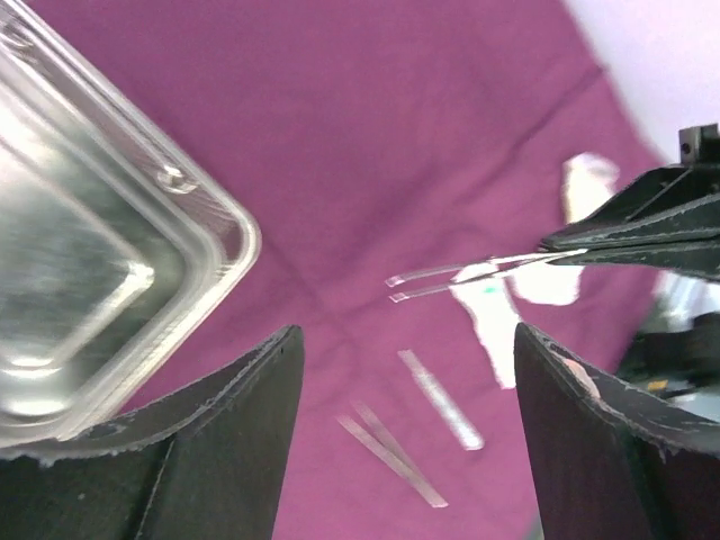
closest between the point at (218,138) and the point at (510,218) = the point at (218,138)
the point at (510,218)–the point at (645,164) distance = 0.301 m
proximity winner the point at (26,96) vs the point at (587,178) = the point at (26,96)
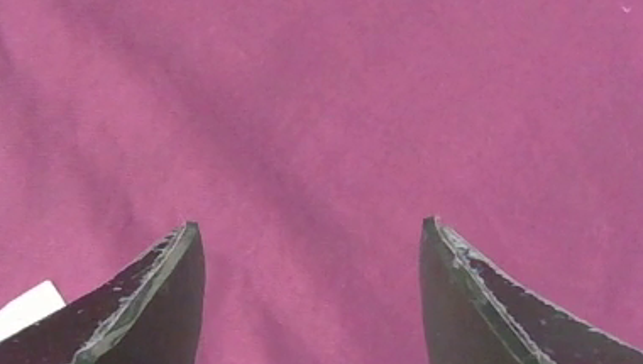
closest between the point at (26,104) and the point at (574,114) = the point at (26,104)
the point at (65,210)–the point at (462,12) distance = 0.205 m
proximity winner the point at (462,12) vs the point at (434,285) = the point at (434,285)
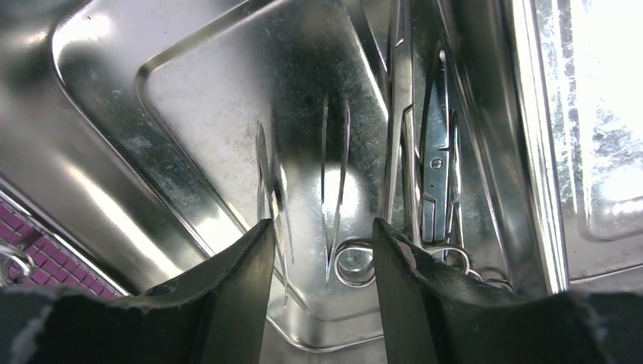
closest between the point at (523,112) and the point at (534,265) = the point at (523,112)
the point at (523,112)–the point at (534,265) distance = 0.066 m
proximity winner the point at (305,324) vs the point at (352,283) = the point at (352,283)
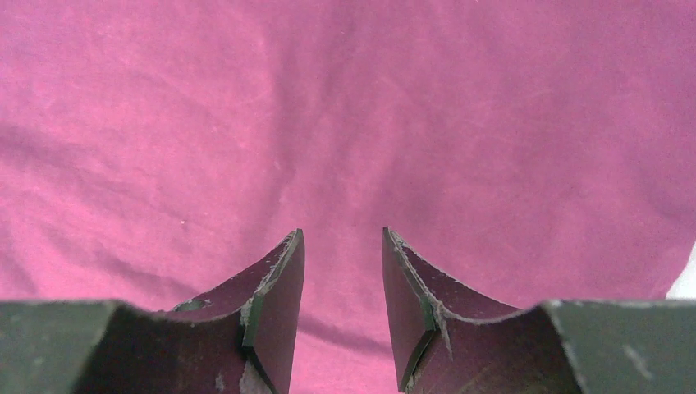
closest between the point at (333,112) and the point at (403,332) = the point at (403,332)
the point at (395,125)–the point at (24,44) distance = 0.206 m
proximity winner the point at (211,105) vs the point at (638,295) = the point at (211,105)
